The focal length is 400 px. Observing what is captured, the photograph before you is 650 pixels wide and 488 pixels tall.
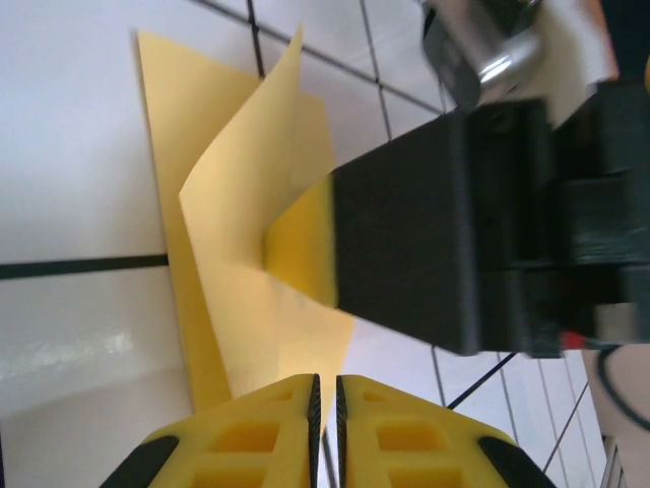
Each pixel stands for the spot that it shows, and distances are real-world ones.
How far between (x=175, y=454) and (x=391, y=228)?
6.6cm

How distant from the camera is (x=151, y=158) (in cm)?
12.6

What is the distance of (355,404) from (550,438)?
14.99 inches

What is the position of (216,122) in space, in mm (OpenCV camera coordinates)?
(-39, -46, 148)

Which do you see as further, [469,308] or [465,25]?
[465,25]

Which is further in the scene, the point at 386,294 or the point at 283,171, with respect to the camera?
the point at 283,171

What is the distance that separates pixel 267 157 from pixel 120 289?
0.253 feet

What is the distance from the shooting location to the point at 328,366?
0.546ft

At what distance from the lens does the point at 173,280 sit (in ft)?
0.41

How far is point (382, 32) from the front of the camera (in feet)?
0.88

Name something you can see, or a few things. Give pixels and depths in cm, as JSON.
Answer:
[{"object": "paper", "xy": [245, 203], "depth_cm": 14.8}]

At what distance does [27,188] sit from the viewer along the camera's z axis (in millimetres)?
100

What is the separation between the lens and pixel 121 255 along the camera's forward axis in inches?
4.46

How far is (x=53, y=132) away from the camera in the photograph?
0.11 meters

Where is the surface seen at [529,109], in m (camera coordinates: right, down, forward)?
(0.052, -0.034, 0.100)

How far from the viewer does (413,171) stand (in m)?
0.10

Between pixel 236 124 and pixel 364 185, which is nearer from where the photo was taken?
pixel 364 185

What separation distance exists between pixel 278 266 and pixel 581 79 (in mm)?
108
